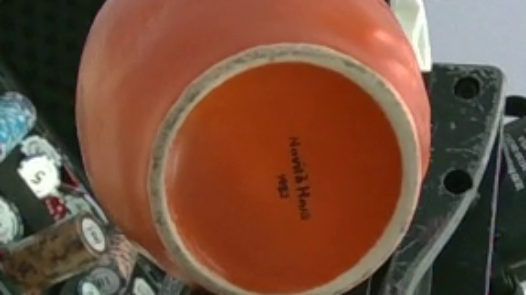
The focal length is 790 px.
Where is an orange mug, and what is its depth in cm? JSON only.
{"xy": [250, 98], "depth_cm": 11.0}
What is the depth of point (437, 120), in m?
0.231
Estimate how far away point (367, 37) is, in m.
0.112
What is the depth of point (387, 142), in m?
0.110
